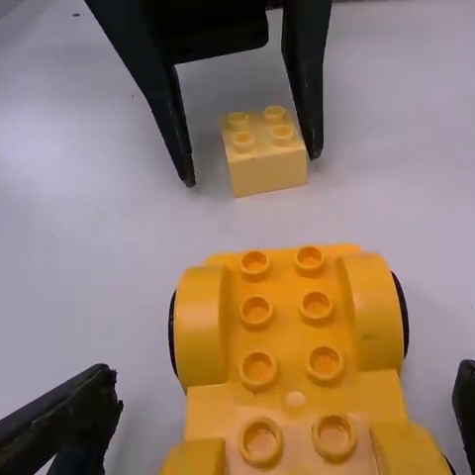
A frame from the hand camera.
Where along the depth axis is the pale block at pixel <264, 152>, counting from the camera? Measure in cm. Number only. 15.5
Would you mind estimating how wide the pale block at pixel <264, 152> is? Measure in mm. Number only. 31
